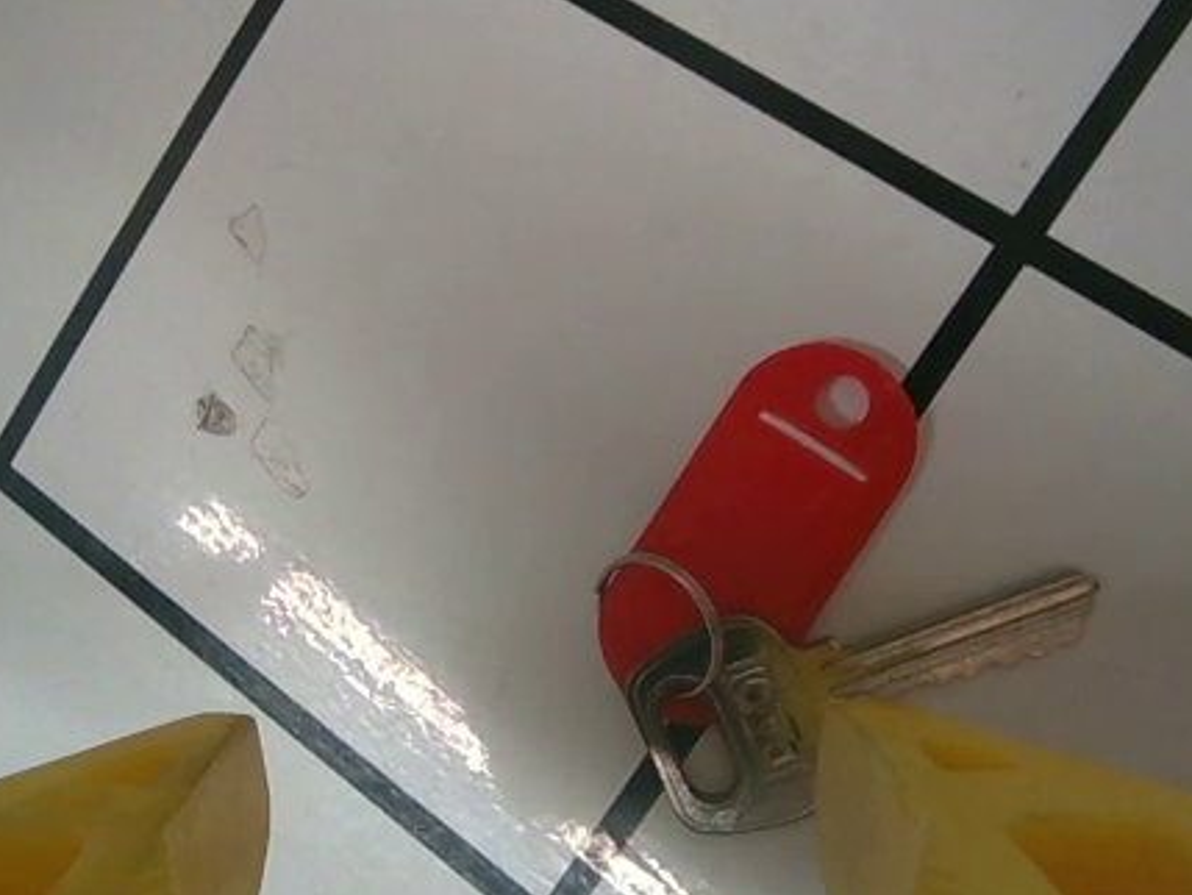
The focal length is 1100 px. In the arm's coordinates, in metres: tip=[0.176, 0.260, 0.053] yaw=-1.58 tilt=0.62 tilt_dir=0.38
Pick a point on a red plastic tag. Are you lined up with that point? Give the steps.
Red plastic tag: pixel (771, 496)
Spot straight below the gripper: (622, 682)
Offset right in the image: about 0.018 m
Offset up in the image: about 0.022 m
Image right, in the arm's axes = (cos(yaw), sin(yaw)) = (cos(-1.58), sin(-1.58)) = (-0.009, -1.000)
Image up, in the arm's axes = (-sin(yaw), cos(yaw)) = (1.000, -0.009)
Move = offset right * image right + offset up * image up = 0.018 * (-0.009, -1.000) + 0.022 * (1.000, -0.009) = (0.022, -0.018) m
Target = tip + move = (0.176, 0.260) + (0.022, -0.018) = (0.198, 0.242) m
Length of the move = sqrt(0.022^2 + (-0.018)^2) = 0.028 m
Lined up (within 0.02 m)? 0.028 >= 0.02, so no
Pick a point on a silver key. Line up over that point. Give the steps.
Silver key: pixel (868, 671)
Spot straight below the gripper: (622, 682)
Offset right in the image: about 0.028 m
Offset up in the image: about 0.002 m
Image right, in the arm's axes = (cos(yaw), sin(yaw)) = (cos(-1.58), sin(-1.58)) = (-0.009, -1.000)
Image up, in the arm's axes = (-sin(yaw), cos(yaw)) = (1.000, -0.009)
Move = offset right * image right + offset up * image up = 0.028 * (-0.009, -1.000) + 0.002 * (1.000, -0.009) = (0.002, -0.028) m
Target = tip + move = (0.176, 0.260) + (0.002, -0.028) = (0.178, 0.232) m
Length of the move = sqrt(0.002^2 + (-0.028)^2) = 0.028 m
Already lined up (within 0.02 m)? 0.028 >= 0.02, so no
